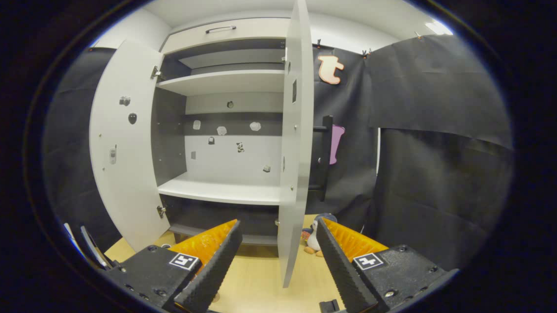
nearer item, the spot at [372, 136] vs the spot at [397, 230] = The spot at [397, 230].
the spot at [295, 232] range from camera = 8.1 inches.
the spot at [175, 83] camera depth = 16.6 inches.
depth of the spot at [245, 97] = 27.6 inches.
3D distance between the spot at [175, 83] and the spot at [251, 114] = 15.5 inches.
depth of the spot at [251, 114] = 28.3 inches.
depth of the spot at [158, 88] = 15.8 inches.
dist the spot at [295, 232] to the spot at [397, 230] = 37.0 inches.
